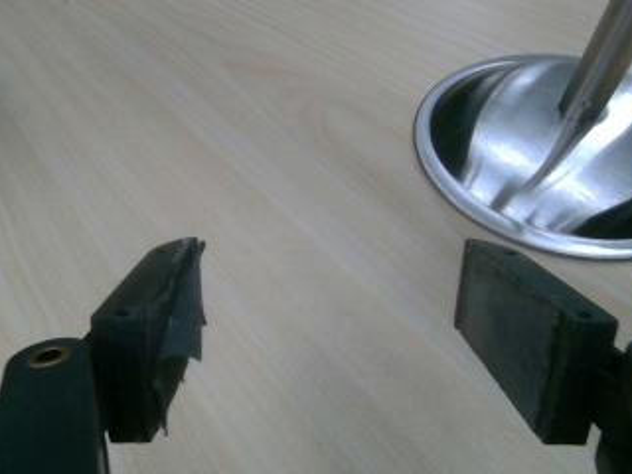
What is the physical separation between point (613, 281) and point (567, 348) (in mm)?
139

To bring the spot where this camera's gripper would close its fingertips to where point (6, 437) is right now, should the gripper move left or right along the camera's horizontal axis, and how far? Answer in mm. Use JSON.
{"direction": "left", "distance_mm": 38}

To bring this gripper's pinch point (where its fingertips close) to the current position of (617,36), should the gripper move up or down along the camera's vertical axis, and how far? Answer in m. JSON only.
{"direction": "up", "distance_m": 0.085}

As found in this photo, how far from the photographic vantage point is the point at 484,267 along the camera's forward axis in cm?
9.2

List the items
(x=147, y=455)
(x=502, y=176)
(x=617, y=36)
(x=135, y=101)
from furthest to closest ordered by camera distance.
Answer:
(x=135, y=101) → (x=502, y=176) → (x=617, y=36) → (x=147, y=455)

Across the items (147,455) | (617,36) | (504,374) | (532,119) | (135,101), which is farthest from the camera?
(135,101)

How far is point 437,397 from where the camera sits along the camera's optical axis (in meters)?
0.160

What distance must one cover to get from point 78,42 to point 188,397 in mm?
296

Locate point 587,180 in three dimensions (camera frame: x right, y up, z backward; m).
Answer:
(0.128, 0.027, -0.210)

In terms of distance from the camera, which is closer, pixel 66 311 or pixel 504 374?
pixel 504 374

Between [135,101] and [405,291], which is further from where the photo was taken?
[135,101]

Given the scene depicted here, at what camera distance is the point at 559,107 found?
0.690 ft

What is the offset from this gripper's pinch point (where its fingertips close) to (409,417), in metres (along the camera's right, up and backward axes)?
(0.032, -0.058, -0.043)

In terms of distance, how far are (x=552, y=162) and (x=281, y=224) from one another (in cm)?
13.6

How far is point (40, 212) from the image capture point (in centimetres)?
22.1

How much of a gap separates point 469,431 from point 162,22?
34.0cm

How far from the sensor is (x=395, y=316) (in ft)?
0.585

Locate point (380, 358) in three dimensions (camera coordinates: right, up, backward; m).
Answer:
(0.025, -0.047, -0.169)

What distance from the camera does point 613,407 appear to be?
0.067m

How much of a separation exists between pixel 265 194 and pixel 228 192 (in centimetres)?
2.0

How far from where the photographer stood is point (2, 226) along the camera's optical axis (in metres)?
0.217

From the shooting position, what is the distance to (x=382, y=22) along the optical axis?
30.5 centimetres

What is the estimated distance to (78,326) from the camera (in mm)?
182

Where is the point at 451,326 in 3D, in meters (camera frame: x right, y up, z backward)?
(0.054, -0.036, -0.175)

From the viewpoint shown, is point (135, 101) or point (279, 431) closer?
point (279, 431)

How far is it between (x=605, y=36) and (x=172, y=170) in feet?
0.680

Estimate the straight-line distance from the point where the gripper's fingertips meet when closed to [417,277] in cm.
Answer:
8.7
